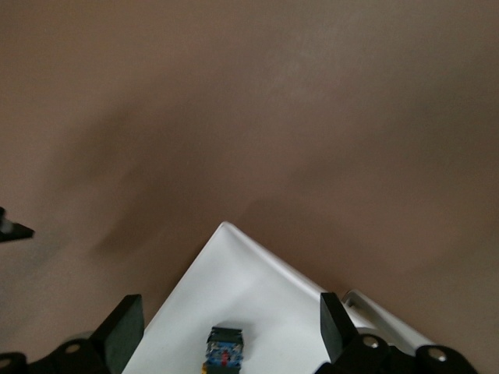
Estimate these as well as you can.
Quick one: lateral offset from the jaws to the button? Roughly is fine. Left by 0.02m.
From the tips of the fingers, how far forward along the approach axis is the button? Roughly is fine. About 0.17m.
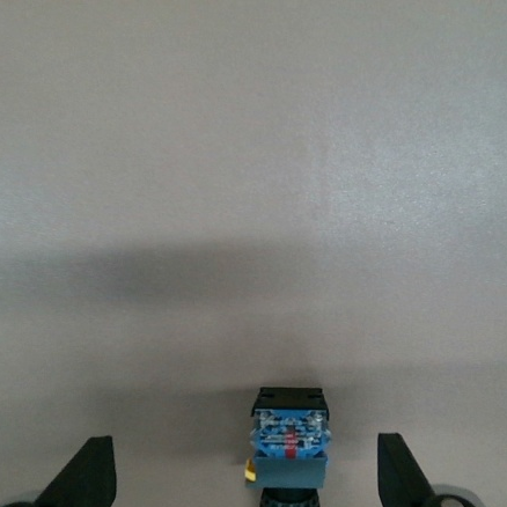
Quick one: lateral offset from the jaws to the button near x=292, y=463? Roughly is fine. Right by 0.02m.
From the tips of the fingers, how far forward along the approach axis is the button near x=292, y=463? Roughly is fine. About 0.03m.
